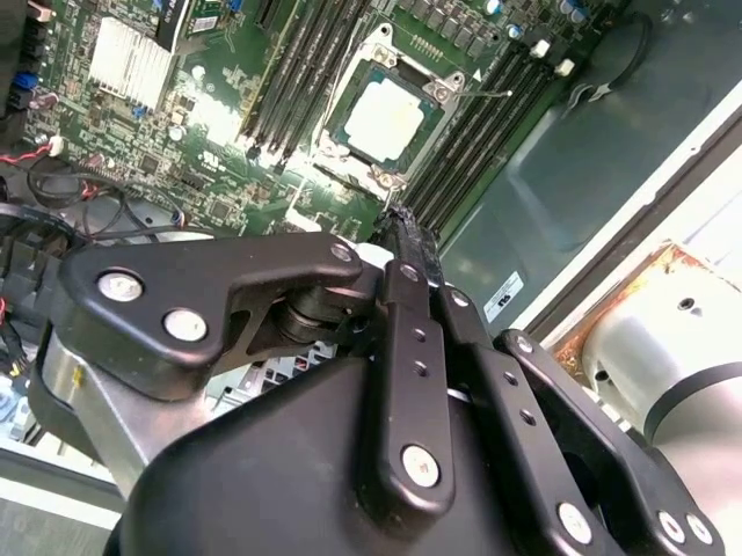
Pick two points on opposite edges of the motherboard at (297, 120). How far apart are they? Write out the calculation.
Physical size ≈ 35.3 cm
Edges: (28, 120), (537, 120)
Size in the image = 537 - 28 = 509 px
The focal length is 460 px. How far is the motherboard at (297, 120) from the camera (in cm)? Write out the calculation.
Distance = focal length · physical size / size in the image = 460 · 35.3 / 509 = 31.9 cm
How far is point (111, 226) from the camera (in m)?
0.354
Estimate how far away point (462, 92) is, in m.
0.305
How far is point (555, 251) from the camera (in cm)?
23.3
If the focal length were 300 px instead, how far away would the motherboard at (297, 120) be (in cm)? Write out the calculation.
Distance = focal length · physical size / size in the image = 300 · 35.3 / 509 = 20.8 cm
